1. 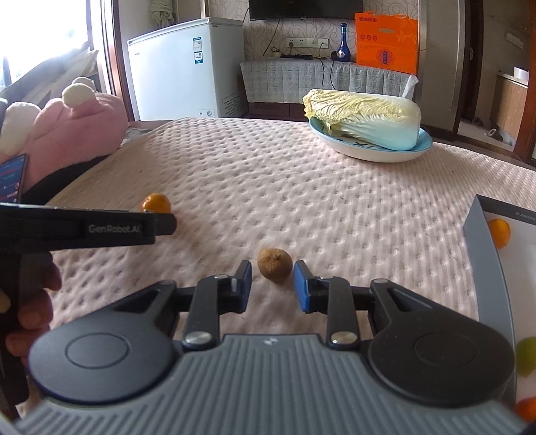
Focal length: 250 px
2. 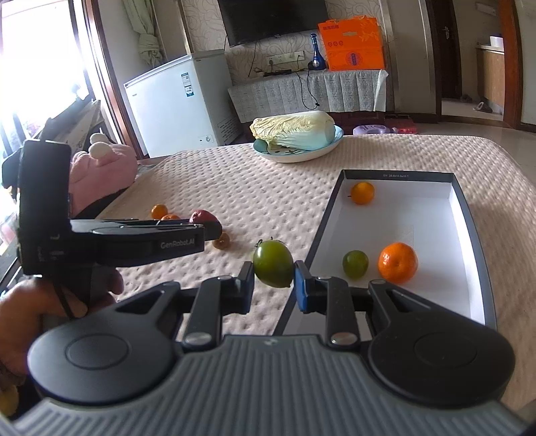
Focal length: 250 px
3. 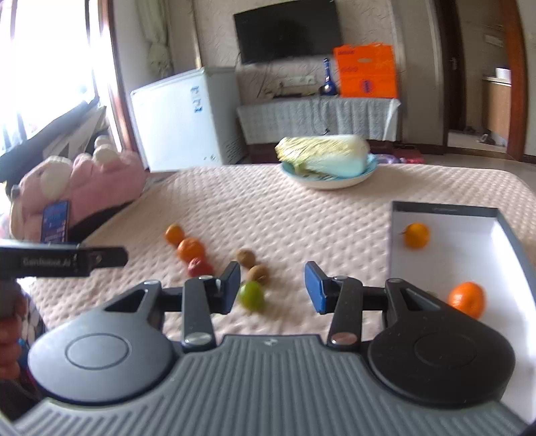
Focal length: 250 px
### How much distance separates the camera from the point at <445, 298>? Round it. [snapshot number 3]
Its depth is about 20 centimetres.

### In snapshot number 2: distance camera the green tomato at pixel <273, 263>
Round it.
14 centimetres or so.

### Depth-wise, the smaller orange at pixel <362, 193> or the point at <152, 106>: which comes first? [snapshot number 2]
The smaller orange at pixel <362, 193> sits closer.

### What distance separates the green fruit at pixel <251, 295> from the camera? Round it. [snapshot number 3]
23 centimetres or so.

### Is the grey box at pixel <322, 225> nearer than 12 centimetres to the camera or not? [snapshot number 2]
no

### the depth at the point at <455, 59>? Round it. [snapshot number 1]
Roughly 128 centimetres from the viewpoint.

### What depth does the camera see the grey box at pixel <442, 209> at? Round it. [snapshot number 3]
Approximately 28 centimetres.

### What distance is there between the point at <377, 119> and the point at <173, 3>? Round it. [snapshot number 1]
Just about 257 centimetres.

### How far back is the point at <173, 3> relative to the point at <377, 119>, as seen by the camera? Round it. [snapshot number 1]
137 centimetres behind.

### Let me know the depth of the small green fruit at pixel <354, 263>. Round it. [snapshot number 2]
Roughly 23 centimetres.

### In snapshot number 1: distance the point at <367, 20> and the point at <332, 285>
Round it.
It comes to 166 centimetres.

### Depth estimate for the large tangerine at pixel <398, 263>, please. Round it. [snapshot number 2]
Its depth is about 20 centimetres.

